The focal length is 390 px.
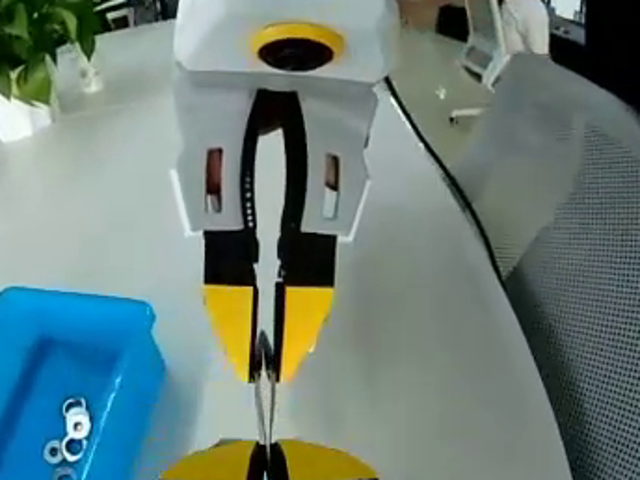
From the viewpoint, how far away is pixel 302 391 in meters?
0.215

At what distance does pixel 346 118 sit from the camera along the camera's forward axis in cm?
15.7

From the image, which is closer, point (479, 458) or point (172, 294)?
point (479, 458)

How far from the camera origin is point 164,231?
323 millimetres

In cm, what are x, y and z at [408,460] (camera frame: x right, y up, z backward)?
(5.1, -11.6, -18.3)

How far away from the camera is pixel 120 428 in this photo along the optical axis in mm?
159

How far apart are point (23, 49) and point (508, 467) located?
71.8cm

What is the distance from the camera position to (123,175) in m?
0.401

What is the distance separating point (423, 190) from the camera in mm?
377

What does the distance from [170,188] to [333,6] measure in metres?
0.325

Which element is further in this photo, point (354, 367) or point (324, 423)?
point (354, 367)

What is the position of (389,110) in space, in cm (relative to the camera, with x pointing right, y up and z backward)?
(10.2, 18.3, -53.3)

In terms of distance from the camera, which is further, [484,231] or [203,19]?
[484,231]

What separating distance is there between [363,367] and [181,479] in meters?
0.167

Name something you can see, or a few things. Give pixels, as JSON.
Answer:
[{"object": "tweezers", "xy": [263, 397]}]

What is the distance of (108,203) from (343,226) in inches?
11.80

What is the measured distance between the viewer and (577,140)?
0.870ft

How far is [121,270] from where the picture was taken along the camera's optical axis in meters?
0.285
